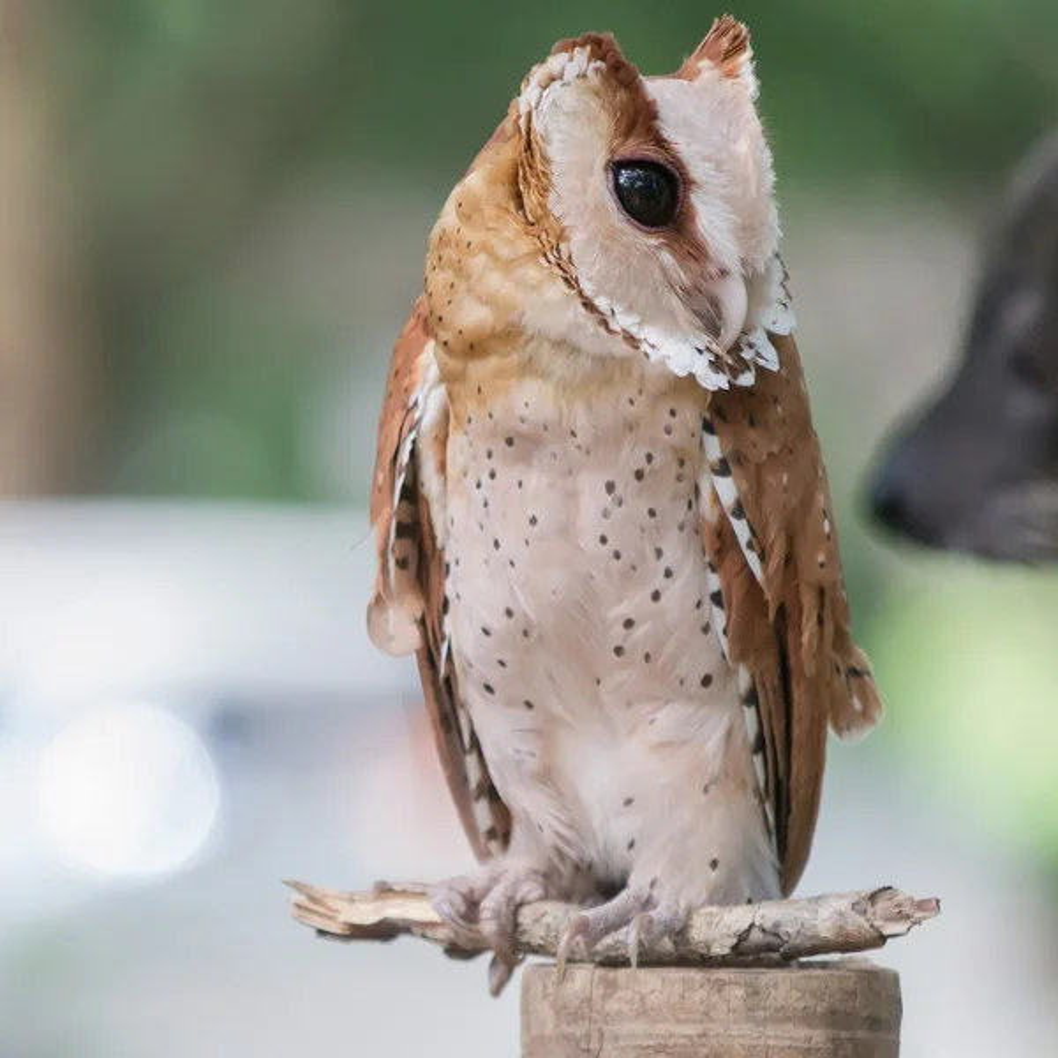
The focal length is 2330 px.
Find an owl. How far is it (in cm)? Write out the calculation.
Position in the image: (614, 512)
Opposite edges: (607, 39), (635, 949)
Apparent span = sqrt((635 - 607)^2 + (949 - 39)^2) = 910 px
Actual span: about 24.3 cm
Depth = focal length * actual span / apparent span = 2330 * 24.3 / 910 = 62.2 cm
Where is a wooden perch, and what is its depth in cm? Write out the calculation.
Position in the image: (690, 946)
Opposite edges: (298, 919), (928, 919)
Apparent span = 928 - 298 = 630 px
Actual span: about 16.4 cm
Depth = focal length * actual span / apparent span = 2330 * 16.4 / 630 = 60.7 cm
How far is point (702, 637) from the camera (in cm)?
62.6
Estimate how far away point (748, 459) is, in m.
0.616
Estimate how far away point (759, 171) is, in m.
0.600
